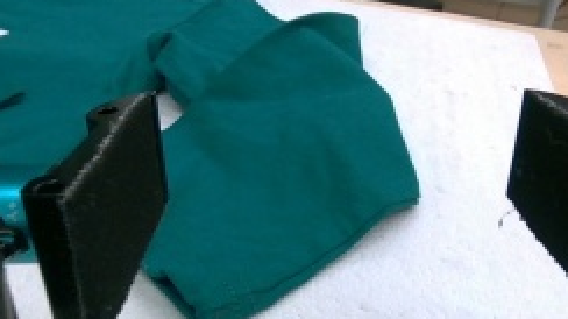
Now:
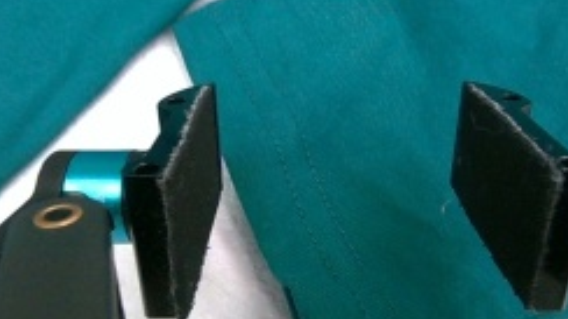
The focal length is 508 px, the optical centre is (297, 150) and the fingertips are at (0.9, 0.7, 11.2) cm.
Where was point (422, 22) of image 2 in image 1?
[214, 147]
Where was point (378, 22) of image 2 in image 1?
[188, 154]
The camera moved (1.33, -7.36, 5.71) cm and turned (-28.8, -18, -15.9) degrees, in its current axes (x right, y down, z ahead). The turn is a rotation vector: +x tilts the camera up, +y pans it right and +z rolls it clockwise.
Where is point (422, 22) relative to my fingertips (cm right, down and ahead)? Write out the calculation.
In image 1: (214, 147)
Lens distortion: small
With the camera's turn undone = (214, 147) rotated by (28.8, 18, 15.9) degrees = (421, -135)
Parallax in y = -135 - 22 = -157 px
Pixels from centre = -135 - 150 = -285 px
Depth = (focal length × move down - pixels from centre × move ahead) / parallax = (508 × (-7.36) - (-285) × 5.71) / (-157) = (-3738.88 - (-1627.35)) / (-157) = -2111.53 / (-157) = 13.4 cm
Right of the camera = (x - centre x) × depth / focal length = (422 - 297) × 13.4 / 508 = 3.3 cm
Down from the camera = (y - centre y) × depth / focal length = (22 - 150) × 13.4 / 508 = -3.4 cm
Offset = (right, down, depth) - fingertips = (3.3, -3.4, 13.4) - (0.9, 0.7, 11.2) = (2.4, -4.1, 2.2) cm
Between the fingers? no
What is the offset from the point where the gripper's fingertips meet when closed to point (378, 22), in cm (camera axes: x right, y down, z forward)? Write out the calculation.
In image 1: (188, 154)
Lens distortion: small
With the camera's turn undone = (188, 154) rotated by (28.8, 18, 15.9) degrees = (390, -132)
Parallax in y = -132 - 22 = -154 px
Pixels from centre = -132 - 150 = -282 px
Depth = (focal length × move down - pixels from centre × move ahead) / parallax = (508 × (-7.36) - (-282) × 5.71) / (-154) = (-3738.88 - (-1610.22)) / (-154) = -2128.66 / (-154) = 13.8 cm
Right of the camera = (x - centre x) × depth / focal length = (378 - 297) × 13.8 / 508 = 2.2 cm
Down from the camera = (y - centre y) × depth / focal length = (22 - 150) × 13.8 / 508 = -3.5 cm
Offset = (right, down, depth) - fingertips = (2.2, -3.5, 13.8) - (0.9, 0.7, 11.2) = (1.3, -4.2, 2.6) cm
Between the fingers? no
